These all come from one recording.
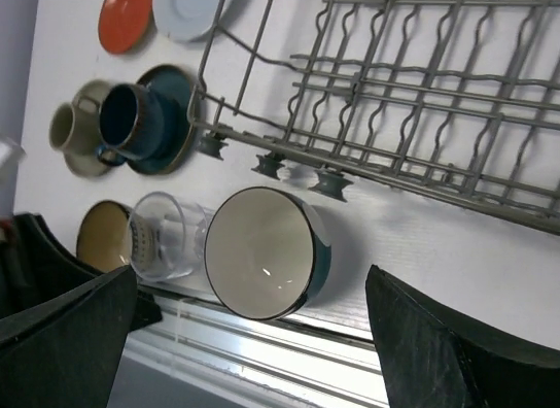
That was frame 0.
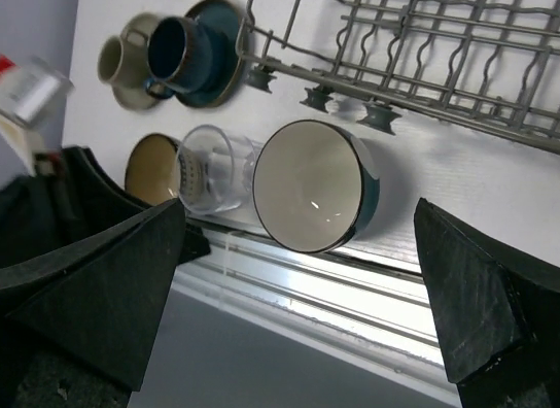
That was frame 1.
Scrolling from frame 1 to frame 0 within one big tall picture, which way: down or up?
Up.
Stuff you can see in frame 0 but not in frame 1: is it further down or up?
Up.
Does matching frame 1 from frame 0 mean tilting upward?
No.
